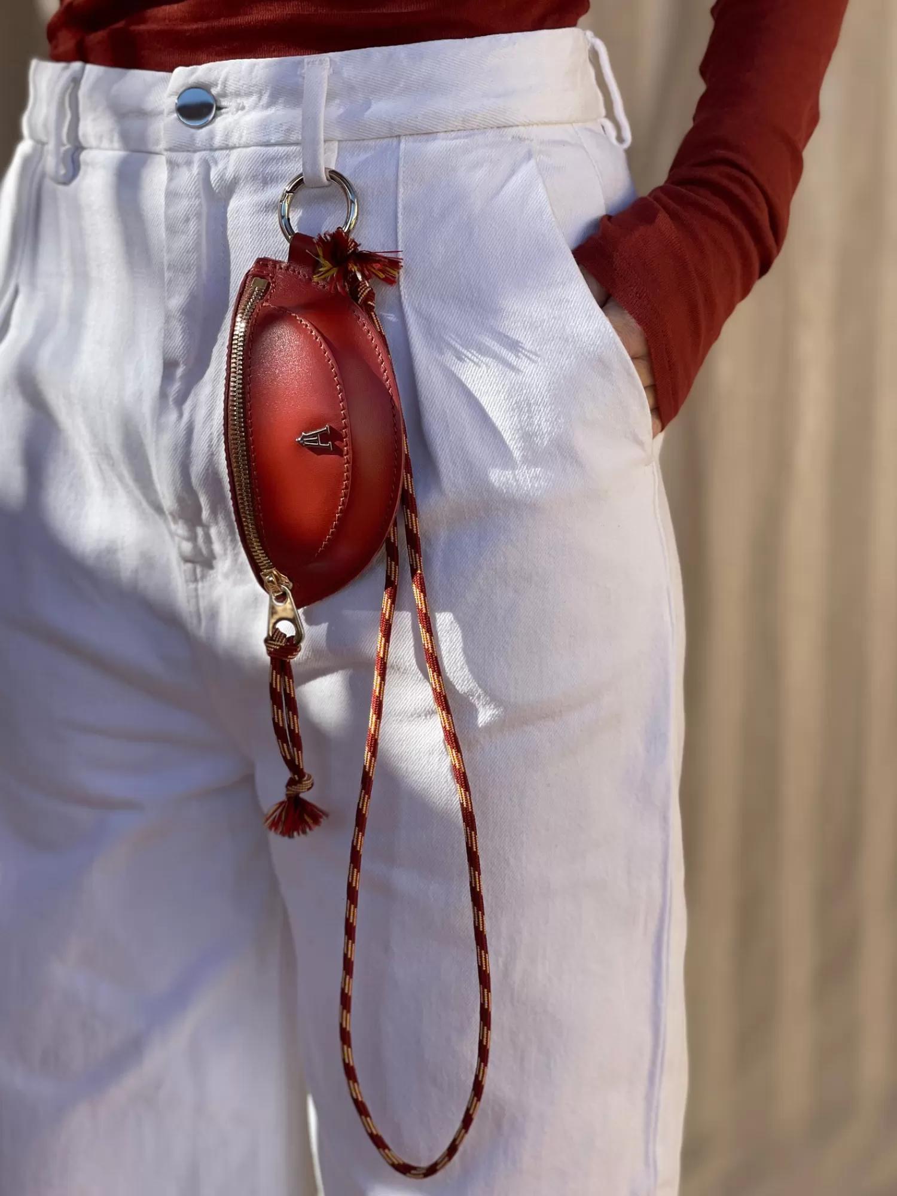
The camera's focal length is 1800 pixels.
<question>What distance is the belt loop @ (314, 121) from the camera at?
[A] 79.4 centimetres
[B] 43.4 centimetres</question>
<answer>A</answer>
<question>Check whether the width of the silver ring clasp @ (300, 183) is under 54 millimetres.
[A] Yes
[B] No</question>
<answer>A</answer>
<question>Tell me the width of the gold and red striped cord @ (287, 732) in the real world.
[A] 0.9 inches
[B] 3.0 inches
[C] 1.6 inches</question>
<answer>B</answer>
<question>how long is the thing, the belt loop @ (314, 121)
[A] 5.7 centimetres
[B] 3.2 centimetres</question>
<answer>A</answer>
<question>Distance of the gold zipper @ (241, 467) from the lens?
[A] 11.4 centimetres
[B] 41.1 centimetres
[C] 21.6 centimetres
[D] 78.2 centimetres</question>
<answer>D</answer>
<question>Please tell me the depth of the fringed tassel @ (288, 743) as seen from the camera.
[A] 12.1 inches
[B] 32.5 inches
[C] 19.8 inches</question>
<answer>B</answer>
